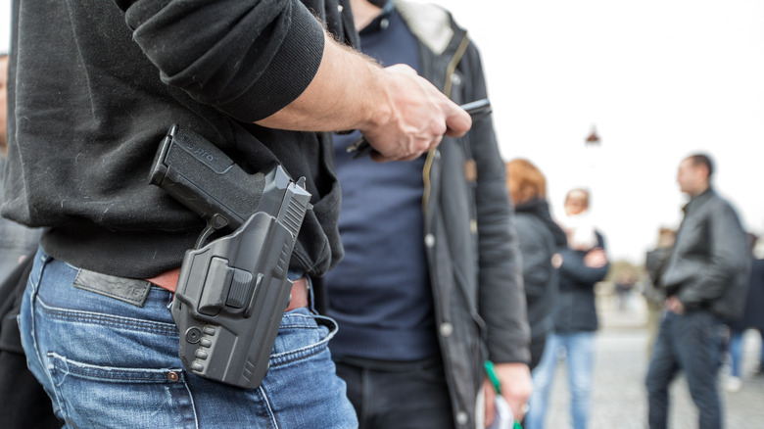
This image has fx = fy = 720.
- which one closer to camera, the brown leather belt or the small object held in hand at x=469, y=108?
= brown leather belt
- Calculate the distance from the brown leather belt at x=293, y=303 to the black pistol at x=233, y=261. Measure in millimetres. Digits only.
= 83
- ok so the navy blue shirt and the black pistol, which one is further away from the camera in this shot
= navy blue shirt
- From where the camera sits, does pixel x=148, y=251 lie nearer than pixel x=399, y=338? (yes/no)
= Yes.
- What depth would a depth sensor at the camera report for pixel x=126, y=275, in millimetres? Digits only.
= 549
